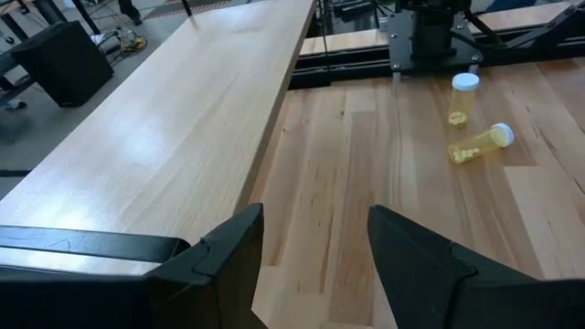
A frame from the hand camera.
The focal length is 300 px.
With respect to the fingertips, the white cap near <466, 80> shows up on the right side of the frame.
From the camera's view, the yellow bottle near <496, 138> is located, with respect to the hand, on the right.
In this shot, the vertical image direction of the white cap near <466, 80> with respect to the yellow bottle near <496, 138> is up.
